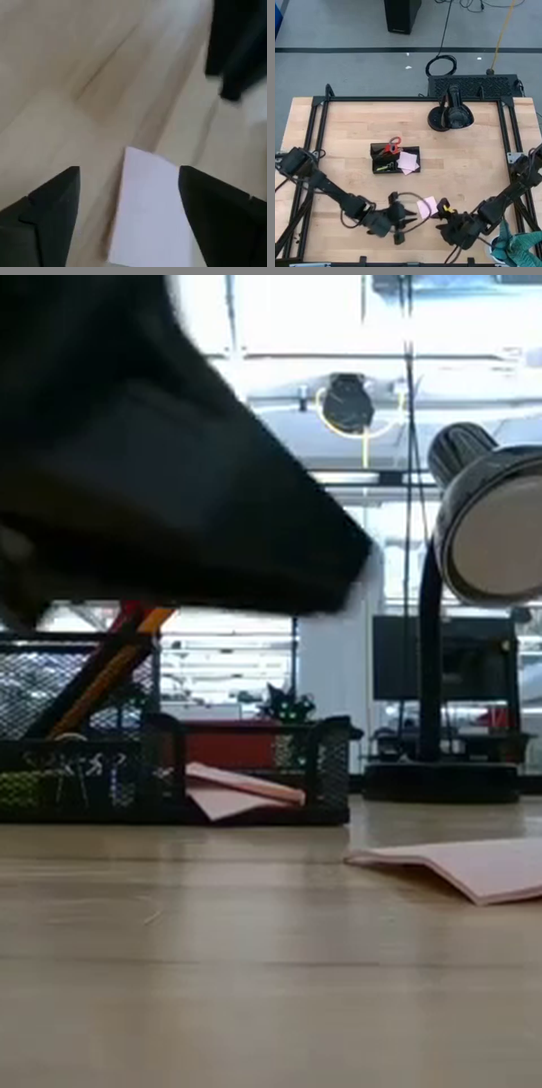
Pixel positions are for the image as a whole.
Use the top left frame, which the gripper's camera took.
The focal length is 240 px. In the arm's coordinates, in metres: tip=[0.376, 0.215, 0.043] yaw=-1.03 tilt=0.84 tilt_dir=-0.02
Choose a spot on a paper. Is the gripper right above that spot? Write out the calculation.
Paper: pixel (145, 208)
Going straight down, the gripper lands at: (79, 186)
Offset right in the image ≈ 0.054 m
Offset up in the image ≈ -0.011 m
Image right, in the arm's axes = (cos(yaw), sin(yaw)) = (cos(-1.03), sin(-1.03)) = (0.515, -0.857)
Image up, in the arm's axes = (-sin(yaw), cos(yaw)) = (0.857, 0.515)
Move = offset right × image right + offset up × image up = 0.054 × (0.515, -0.857) + (-0.011) × (0.857, 0.515) = (0.018, -0.052) m
Goal = tip + move = (0.376, 0.215) + (0.018, -0.052) = (0.394, 0.163) m
Length of the move = √(0.018² + (-0.052)²) = 0.055 m
Lined up (within 0.02 m)? 0.055 ≥ 0.02, so no
